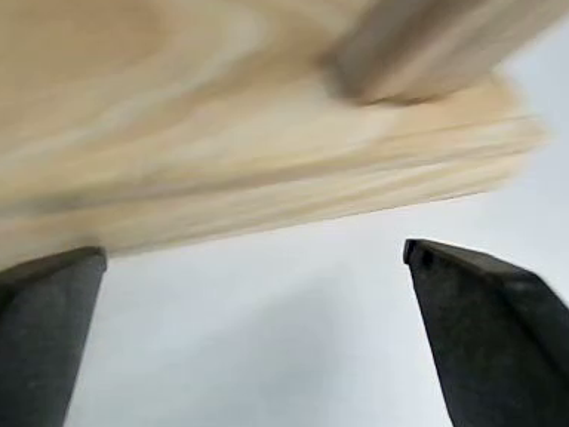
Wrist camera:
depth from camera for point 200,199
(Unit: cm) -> 10.6 cm
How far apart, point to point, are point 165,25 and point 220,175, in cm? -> 4.7 cm
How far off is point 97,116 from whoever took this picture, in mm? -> 96 mm
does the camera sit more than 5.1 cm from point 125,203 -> yes
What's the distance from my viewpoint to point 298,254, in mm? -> 131 mm
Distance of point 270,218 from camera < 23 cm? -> yes
